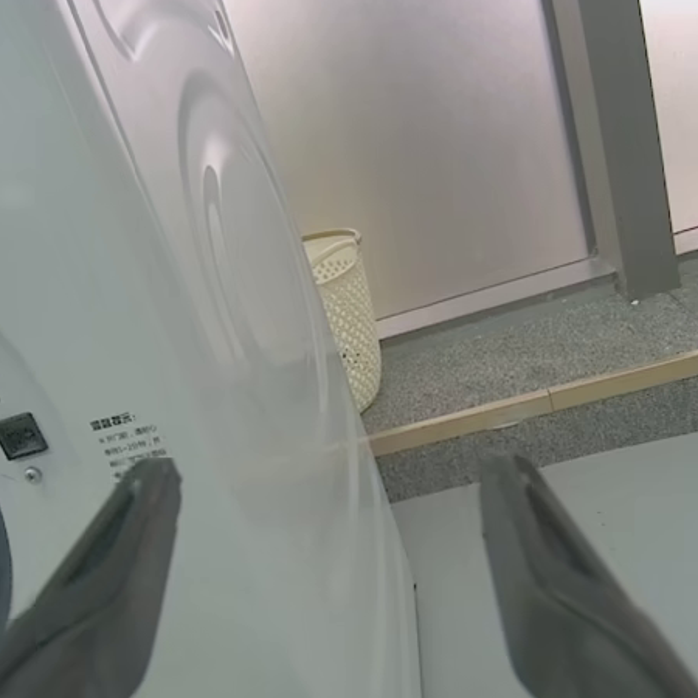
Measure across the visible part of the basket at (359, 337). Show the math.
Actual size ≈ 24.8 cm
Opposite edges: (329, 232), (376, 396)
Size in the image = √((376 - 329)² + (396 - 232)²) = 171 px
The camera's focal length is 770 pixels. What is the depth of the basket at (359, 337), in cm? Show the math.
Depth = focal length · actual size / size in the image = 770 · 24.8 / 171 = 111.7 cm
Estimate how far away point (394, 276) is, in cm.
128.2
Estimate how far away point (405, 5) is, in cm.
111.3
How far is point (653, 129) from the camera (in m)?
1.075
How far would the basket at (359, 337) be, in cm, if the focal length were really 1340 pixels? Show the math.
Depth = focal length · actual size / size in the image = 1340 · 24.8 / 171 = 194.3 cm
